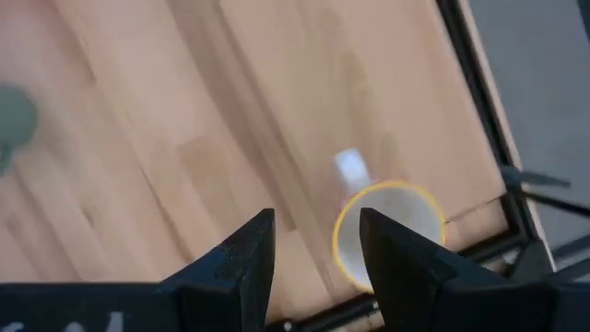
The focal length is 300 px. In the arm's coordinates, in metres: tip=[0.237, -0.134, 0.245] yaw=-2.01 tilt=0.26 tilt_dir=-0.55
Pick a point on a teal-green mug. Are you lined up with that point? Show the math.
Teal-green mug: at (17, 105)
Going straight down, the gripper lands at: (298, 164)
Error right in the picture: about -0.305 m
Error up in the picture: about 0.063 m
Picture right, in the arm's axes = (cos(yaw), sin(yaw)) = (cos(-2.01), sin(-2.01)) = (-0.425, -0.905)
Picture up, in the arm's axes = (-sin(yaw), cos(yaw)) = (0.905, -0.425)
Move = error right * picture right + error up * picture up = -0.305 * (-0.425, -0.905) + 0.063 * (0.905, -0.425) = (0.187, 0.249) m
New position = tip + move = (0.237, -0.134) + (0.187, 0.249) = (0.424, 0.115) m
Distance to move = sqrt(0.187^2 + 0.249^2) = 0.311 m
Lined up (within 0.02 m)? 0.311 >= 0.02, so no
